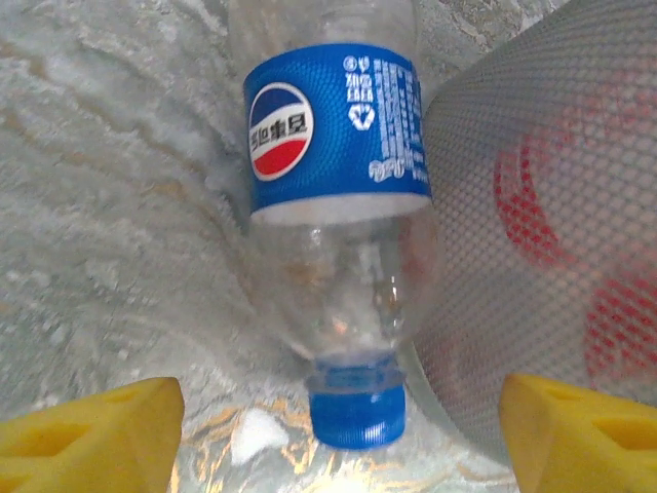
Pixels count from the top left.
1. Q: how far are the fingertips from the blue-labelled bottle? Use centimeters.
6.7
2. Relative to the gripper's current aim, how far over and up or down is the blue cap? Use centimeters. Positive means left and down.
[-0.5, +1.6]
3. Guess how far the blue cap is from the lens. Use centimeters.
11.1
